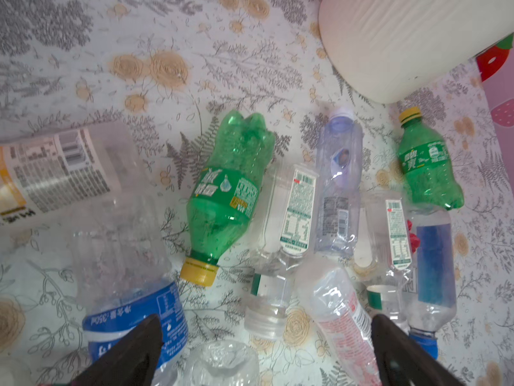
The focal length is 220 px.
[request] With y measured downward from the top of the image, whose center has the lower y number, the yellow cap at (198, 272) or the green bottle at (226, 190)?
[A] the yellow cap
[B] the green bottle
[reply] [B] the green bottle
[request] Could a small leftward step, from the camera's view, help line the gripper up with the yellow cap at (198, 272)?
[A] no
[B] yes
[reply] [B] yes
